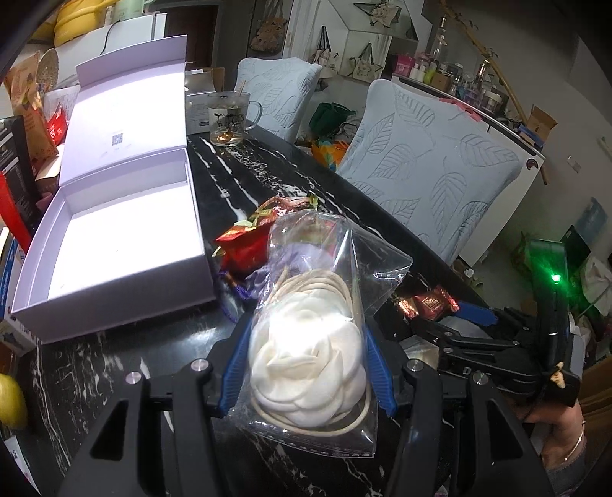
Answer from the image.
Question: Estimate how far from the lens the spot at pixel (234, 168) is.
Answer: I'd say 36.2 centimetres.

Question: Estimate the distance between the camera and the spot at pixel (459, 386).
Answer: 6.4 centimetres or so.

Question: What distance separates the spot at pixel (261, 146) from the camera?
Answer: It's 43.7 centimetres away.

